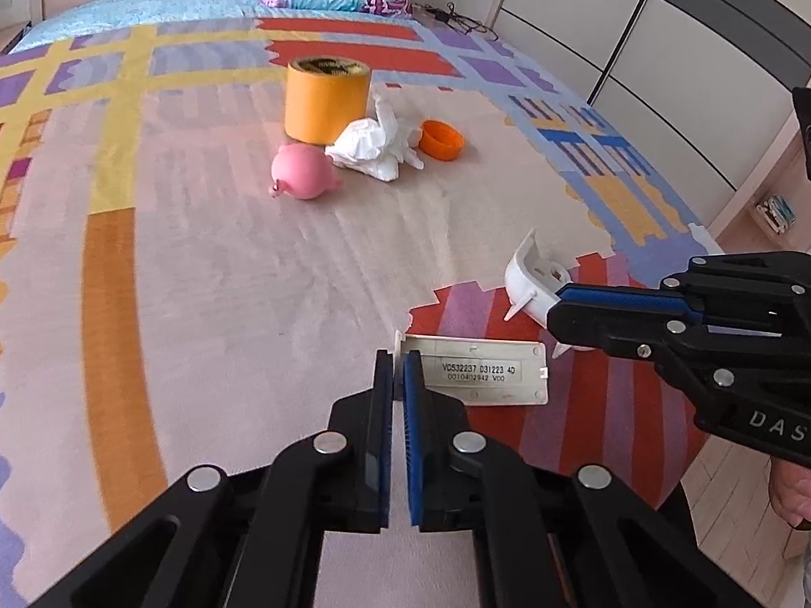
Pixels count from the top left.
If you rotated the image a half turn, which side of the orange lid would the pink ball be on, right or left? Right.
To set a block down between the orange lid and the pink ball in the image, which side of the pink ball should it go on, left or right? Right.
